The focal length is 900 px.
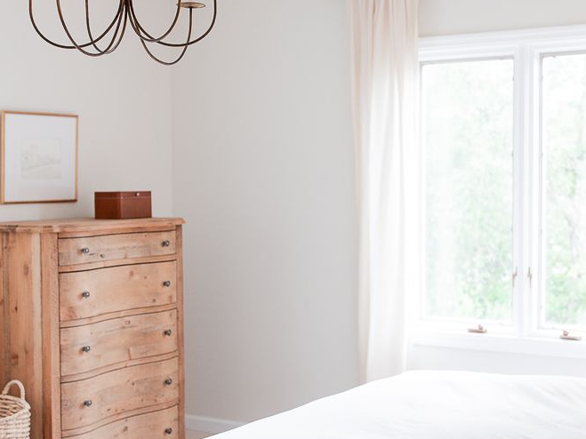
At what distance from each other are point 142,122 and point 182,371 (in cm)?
146

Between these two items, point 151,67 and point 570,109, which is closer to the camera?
point 570,109

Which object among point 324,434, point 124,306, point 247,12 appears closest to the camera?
point 324,434

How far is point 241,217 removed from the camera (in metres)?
5.08

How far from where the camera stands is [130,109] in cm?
504

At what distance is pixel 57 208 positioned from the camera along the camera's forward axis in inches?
181

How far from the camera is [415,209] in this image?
14.7ft

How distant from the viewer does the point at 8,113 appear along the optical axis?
14.1ft

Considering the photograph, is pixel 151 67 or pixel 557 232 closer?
pixel 557 232

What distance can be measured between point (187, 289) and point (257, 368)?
641 millimetres

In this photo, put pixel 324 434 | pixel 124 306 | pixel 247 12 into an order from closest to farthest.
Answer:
pixel 324 434, pixel 124 306, pixel 247 12

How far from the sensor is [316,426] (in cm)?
254

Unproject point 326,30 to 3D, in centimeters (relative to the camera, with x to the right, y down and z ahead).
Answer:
(18, -100, 476)

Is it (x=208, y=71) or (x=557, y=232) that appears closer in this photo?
(x=557, y=232)

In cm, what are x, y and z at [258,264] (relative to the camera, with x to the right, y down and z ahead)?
(-19, 25, 504)

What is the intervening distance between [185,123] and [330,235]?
44.8 inches

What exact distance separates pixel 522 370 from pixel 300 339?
4.04ft

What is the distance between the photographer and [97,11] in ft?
15.8

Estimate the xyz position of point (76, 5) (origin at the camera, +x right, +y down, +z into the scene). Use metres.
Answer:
(-1.11, -1.10, 4.68)

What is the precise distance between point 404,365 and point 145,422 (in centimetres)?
129

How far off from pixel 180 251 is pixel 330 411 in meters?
2.01

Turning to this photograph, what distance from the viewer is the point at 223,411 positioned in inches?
204

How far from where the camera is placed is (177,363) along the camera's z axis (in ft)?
14.9
